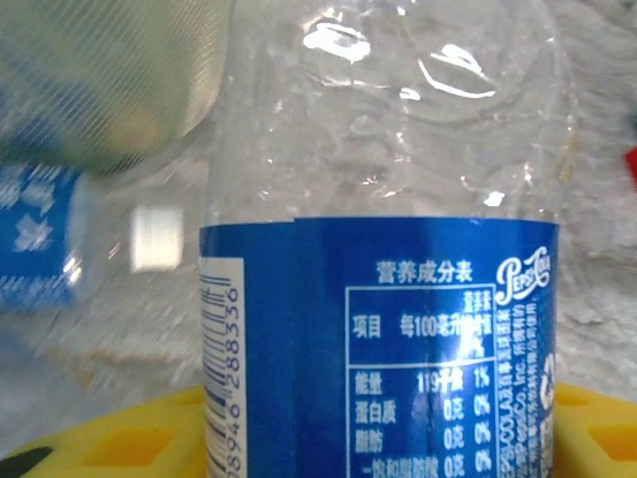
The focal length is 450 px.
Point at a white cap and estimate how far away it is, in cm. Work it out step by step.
Position in the image: (157, 226)
Opposite edges: (157, 206), (157, 270)
Size in pixels = 270 - 206 = 64 px
Actual size: about 3.0 cm
Depth = focal length * actual size / size in pixels = 450 * 3.0 / 64 = 21.1 cm
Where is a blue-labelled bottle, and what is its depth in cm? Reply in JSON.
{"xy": [380, 236], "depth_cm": 5.4}
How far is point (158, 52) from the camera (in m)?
0.194
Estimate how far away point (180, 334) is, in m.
0.238
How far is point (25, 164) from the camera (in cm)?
19.1
